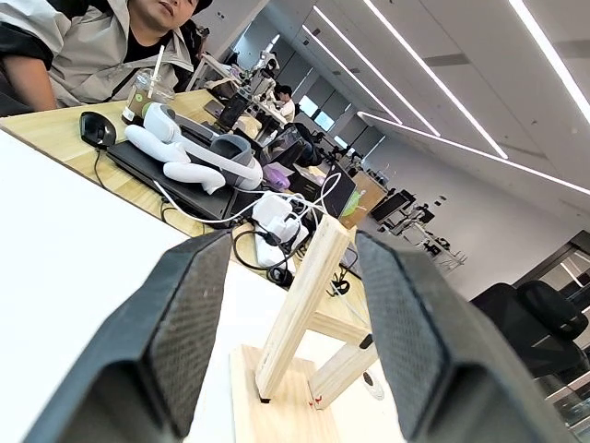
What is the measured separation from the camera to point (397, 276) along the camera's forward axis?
6.8 cm

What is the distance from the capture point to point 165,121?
60.1 cm

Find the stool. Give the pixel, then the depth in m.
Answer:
(303, 304), 0.292 m

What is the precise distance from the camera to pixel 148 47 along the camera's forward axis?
88.0 cm

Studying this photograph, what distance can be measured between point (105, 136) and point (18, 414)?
50.2 centimetres

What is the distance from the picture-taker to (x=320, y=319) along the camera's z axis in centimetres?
30.9

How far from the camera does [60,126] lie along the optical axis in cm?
52.0

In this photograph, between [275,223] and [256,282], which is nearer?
[256,282]

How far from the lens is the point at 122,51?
0.83 meters

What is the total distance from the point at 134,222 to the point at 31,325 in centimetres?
21.6

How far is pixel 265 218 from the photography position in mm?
683

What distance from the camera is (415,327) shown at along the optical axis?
0.198 ft

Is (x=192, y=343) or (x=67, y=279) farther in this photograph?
(x=67, y=279)

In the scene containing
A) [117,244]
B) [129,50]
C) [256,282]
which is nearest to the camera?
[117,244]

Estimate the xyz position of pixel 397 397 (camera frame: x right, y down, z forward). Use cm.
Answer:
(2.6, 4.1, 6.8)

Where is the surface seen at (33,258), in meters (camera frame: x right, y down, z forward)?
(-0.283, 0.034, 0.303)

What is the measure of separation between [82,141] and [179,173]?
17.9cm

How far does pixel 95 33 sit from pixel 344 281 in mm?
987
